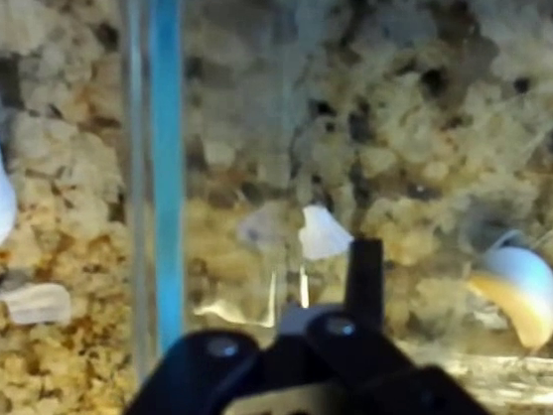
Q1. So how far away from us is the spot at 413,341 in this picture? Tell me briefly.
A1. Close to 0.183 m.

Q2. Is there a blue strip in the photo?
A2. Yes, a blue strip runs up and down on the left side.

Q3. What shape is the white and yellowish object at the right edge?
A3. Rounded and curved

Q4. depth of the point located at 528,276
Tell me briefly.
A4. Roughly 0.167 m from the viewpoint.

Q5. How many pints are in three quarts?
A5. There are six pints in three quarts.

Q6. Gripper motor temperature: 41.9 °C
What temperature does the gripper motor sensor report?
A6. 41.9 °C

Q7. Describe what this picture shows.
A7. A dark gripper reaches over a clear surface or container on a speckled tan and brown stone-like background, with a few pale objects and a blue strip in view.

